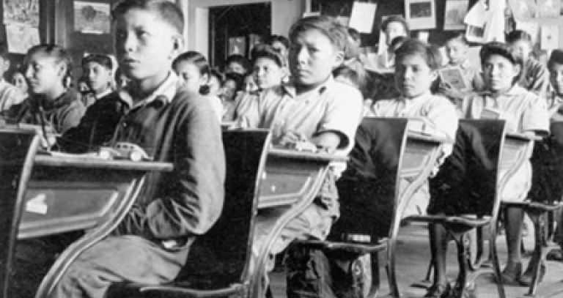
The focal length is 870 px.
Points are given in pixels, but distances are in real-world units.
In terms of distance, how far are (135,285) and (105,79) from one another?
10.1 ft

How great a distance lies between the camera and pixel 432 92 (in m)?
4.84

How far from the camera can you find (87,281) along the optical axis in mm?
1512

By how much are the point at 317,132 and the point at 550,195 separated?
1.67 metres

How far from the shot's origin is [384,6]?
19.9 feet

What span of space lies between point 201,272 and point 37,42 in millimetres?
4279

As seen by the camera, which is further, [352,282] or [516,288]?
[516,288]

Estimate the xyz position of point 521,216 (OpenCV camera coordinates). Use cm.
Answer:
(101, 28, 366)

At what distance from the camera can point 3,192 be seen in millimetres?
1226

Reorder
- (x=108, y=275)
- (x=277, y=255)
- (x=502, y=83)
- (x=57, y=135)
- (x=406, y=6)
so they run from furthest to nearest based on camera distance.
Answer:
1. (x=406, y=6)
2. (x=502, y=83)
3. (x=277, y=255)
4. (x=57, y=135)
5. (x=108, y=275)

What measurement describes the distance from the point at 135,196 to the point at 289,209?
0.67 meters

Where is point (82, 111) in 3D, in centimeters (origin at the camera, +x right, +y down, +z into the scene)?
(-71, -13, 312)

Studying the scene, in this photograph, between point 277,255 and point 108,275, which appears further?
point 277,255

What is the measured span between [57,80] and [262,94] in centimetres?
98

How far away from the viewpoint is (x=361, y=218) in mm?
2691

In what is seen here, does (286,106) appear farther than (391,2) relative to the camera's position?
No

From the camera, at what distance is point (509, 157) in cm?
331

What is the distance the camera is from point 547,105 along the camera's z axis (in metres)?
4.68

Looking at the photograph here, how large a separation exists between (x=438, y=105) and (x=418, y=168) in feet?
2.09

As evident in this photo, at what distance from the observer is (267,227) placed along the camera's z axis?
212cm

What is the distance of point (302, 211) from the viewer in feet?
7.22

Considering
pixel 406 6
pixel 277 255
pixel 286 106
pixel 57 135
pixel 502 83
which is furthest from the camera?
pixel 406 6

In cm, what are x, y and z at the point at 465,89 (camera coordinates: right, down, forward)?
(103, -33, 489)
